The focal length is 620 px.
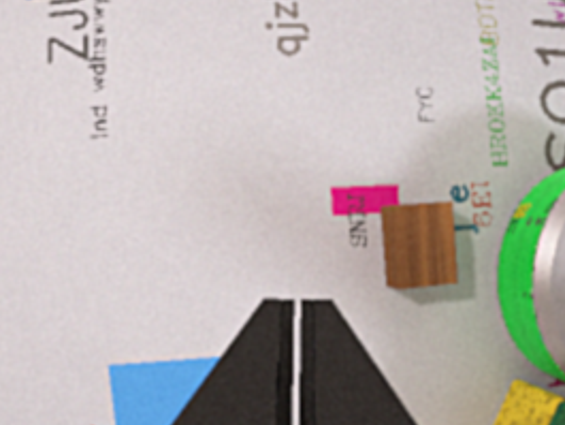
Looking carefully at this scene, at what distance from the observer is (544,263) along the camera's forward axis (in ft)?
0.617

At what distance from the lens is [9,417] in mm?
195

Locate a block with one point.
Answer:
(418,244)

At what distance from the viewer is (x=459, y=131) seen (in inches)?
8.68

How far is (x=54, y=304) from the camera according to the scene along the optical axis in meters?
0.199
